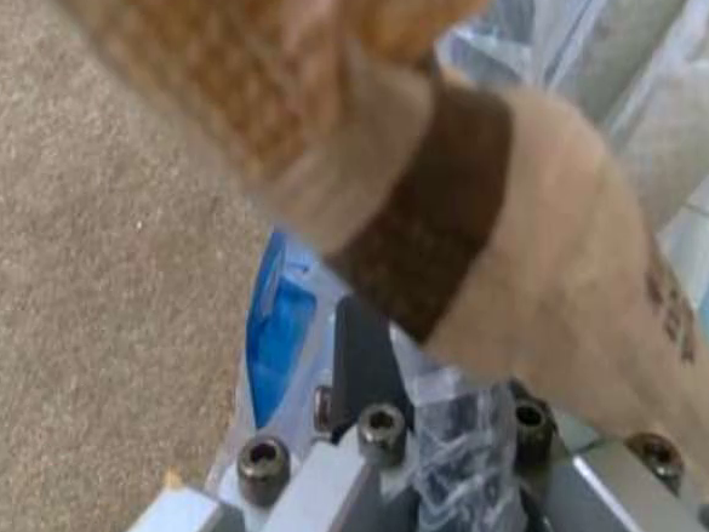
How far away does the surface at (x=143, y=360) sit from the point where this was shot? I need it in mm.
317mm
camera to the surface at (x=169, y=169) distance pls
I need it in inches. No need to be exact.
14in
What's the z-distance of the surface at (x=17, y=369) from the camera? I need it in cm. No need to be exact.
31cm
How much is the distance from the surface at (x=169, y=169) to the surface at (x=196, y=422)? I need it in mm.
117mm
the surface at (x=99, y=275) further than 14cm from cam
Yes
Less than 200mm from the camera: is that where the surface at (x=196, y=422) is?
No
